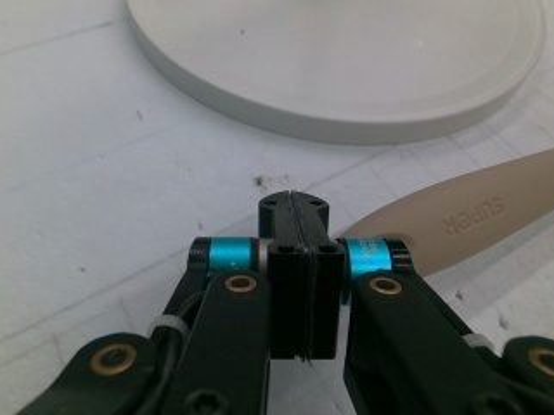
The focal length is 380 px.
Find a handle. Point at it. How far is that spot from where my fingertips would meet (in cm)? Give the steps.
Where the fingertips would meet: at (286, 232), depth ≈ 11.4 cm
Handle: at (485, 210), depth ≈ 9.9 cm
Forward = object depth − fingertip depth = 9.9 − 11.4 = -1.5 cm
Right of the fingertips ≈ 5.2 cm
Down from the fingertips ≈ -0.7 cm
Straight-line distance = √(forward² + right² + down²) = √((-1.5)² + 5.2² + (-0.7)²) = 5.5 cm
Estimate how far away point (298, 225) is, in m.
0.09
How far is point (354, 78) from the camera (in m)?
0.15
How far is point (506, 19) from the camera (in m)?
0.18
